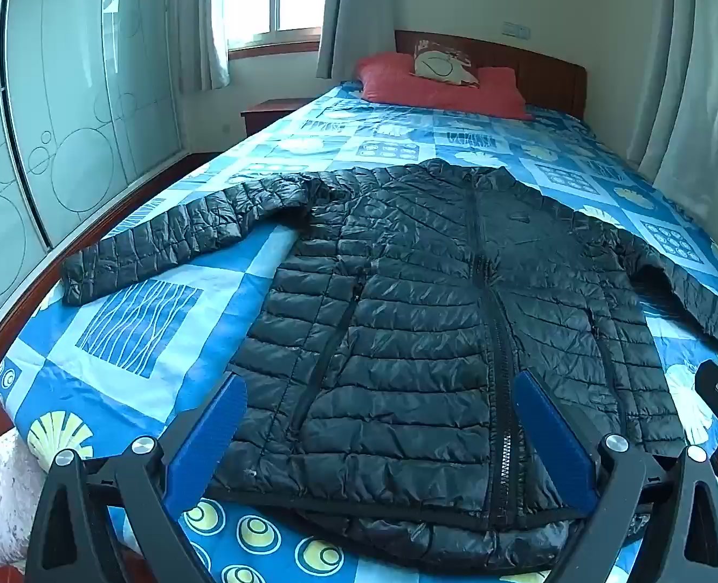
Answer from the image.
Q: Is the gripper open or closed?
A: It's open
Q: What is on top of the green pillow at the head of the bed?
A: The pillow is red, not green, and a smaller patterned cushion rests on it.
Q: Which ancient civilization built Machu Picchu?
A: The Inca
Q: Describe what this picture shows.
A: A quilted garment is spread out on a bed in a bedroom, with gripper fingers in the foreground.
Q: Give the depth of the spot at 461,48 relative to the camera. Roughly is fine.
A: 1423 millimetres
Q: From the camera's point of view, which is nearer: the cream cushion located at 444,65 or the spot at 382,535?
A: The spot at 382,535
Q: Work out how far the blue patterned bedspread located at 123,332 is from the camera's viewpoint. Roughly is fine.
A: 347 millimetres
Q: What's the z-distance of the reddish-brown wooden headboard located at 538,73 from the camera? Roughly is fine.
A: 1382 millimetres
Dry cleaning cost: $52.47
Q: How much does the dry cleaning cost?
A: $52.47
